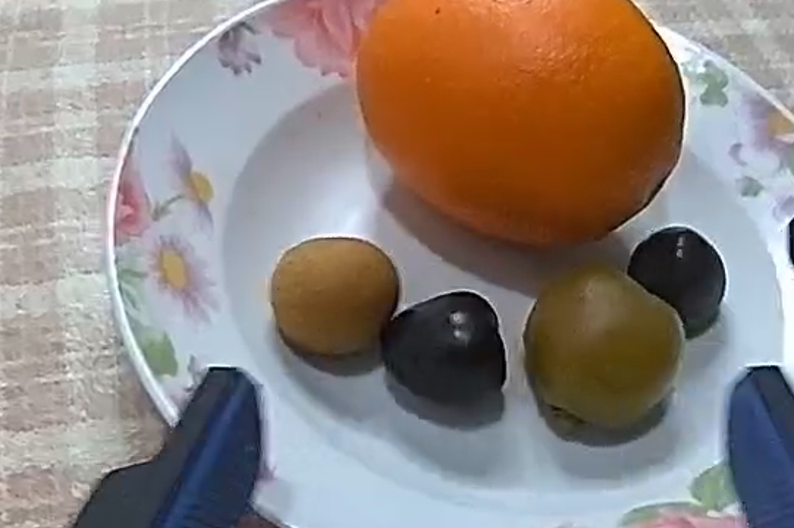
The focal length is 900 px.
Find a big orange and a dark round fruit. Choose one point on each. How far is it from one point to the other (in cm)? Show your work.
Big orange: at (515, 93), depth ≈ 18.5 cm
Dark round fruit: at (678, 264), depth ≈ 20.5 cm
Gap in the image plane ≈ 5.4 cm
Depth gap = 20.5 - 18.5 = 2.0 cm
Total distance = sqrt(gap in the image plane^2 + depth gap^2) = sqrt(5.4^2 + 2.0^2) = 5.8 cm
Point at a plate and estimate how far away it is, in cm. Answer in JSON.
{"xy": [247, 159], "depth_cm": 20.5}
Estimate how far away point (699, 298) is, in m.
0.205
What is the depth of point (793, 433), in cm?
9.9
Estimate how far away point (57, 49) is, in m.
0.245
